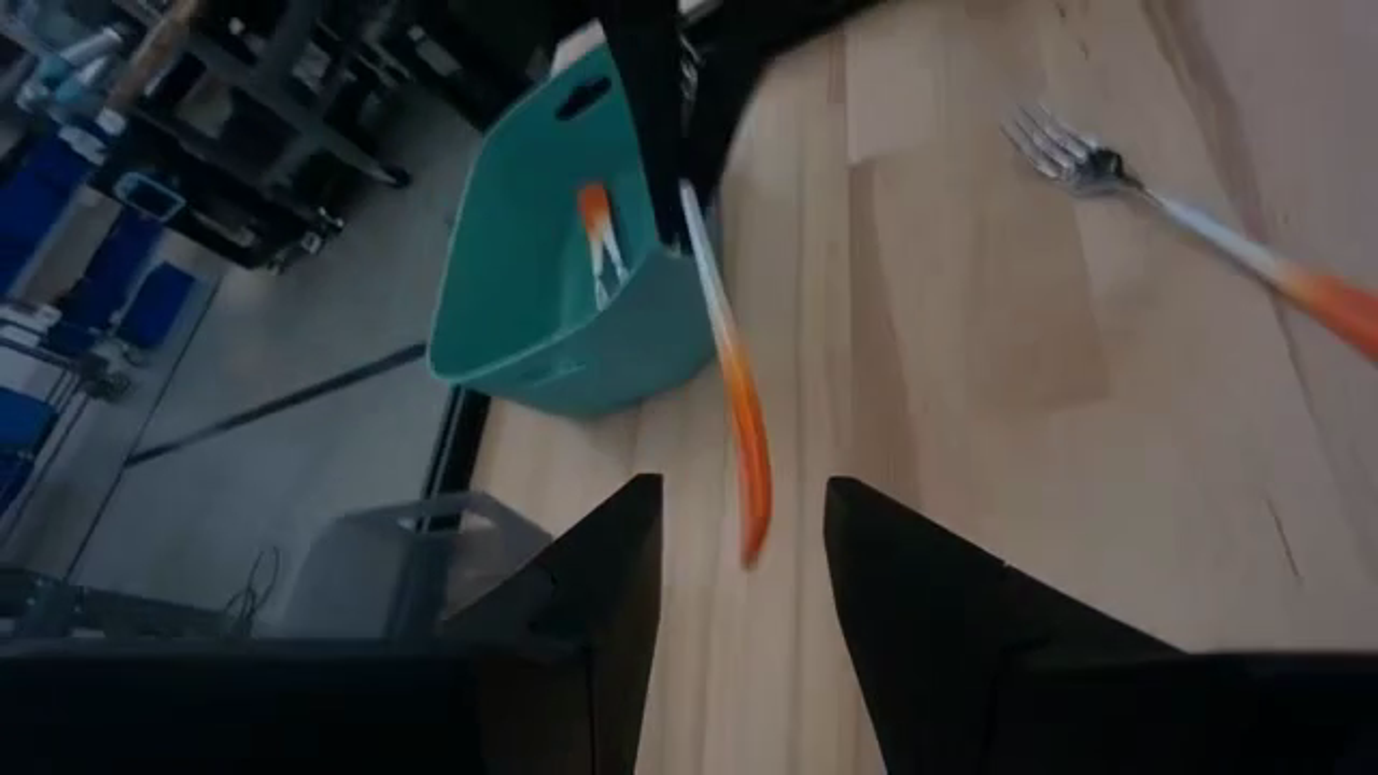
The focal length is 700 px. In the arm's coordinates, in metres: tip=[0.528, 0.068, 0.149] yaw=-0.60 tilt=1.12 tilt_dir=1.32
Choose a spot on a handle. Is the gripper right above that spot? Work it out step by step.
Handle: at (1338, 302)
Going straight down, the gripper lands at: (1023, 707)
Gap right in the image ≈ 0.117 m
Gap up in the image ≈ 0.091 m
Image right, in the arm's axes = (cos(yaw), sin(yaw)) = (cos(-0.60), sin(-0.60)) = (0.825, -0.565)
Image up, in the arm's axes = (-sin(yaw), cos(yaw)) = (0.565, 0.825)
Move = gap right * image right + gap up * image up = 0.117 * (0.825, -0.565) + 0.091 * (0.565, 0.825) = (0.148, 0.009) m
Target = tip + move = (0.528, 0.068) + (0.148, 0.009) = (0.676, 0.077) m
Length of the move = sqrt(0.148^2 + 0.009^2) = 0.148 m
Lined up (within 0.02 m)? 0.148 >= 0.02, so no
